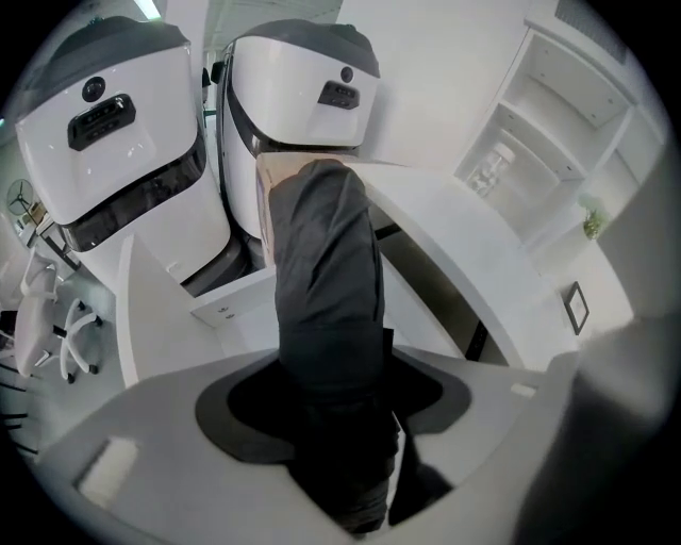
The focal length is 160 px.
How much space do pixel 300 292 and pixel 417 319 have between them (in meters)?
0.24

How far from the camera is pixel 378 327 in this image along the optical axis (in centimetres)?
9.2

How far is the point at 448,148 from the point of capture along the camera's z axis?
467 mm

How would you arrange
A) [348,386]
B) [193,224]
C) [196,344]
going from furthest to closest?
[193,224] → [196,344] → [348,386]

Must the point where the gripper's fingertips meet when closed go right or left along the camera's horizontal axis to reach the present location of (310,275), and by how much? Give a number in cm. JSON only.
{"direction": "left", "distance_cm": 2.3}

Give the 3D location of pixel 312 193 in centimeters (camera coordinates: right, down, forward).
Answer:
(-1.7, -5.2, 10.2)

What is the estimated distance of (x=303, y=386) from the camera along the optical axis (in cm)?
7.7

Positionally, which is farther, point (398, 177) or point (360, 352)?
point (398, 177)

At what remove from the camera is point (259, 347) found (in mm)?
246

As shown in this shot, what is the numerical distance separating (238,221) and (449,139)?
1.00m

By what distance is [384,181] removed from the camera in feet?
0.58

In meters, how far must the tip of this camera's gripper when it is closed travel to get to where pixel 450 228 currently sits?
0.17

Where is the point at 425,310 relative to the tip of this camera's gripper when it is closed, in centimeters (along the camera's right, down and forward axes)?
(13.6, 1.3, 13.0)

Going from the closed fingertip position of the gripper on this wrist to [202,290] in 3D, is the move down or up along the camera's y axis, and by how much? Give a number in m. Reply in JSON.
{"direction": "down", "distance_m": 0.042}

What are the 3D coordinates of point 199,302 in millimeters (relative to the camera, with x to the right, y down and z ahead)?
(-185, 44, 174)

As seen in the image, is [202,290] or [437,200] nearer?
[437,200]

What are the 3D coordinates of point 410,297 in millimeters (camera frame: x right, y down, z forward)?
(120, 45, 250)

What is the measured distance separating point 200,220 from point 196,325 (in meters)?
0.51

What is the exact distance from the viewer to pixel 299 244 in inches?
3.77

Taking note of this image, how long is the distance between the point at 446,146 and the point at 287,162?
2.028ft

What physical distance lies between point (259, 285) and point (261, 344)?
110 millimetres

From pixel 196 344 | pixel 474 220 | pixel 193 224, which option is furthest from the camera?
pixel 193 224

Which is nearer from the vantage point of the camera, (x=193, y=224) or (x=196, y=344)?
(x=196, y=344)

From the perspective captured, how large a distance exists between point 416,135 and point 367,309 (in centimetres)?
82.2

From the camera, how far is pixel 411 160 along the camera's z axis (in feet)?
2.00

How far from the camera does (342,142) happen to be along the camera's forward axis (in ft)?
1.69

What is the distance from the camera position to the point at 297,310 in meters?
0.09
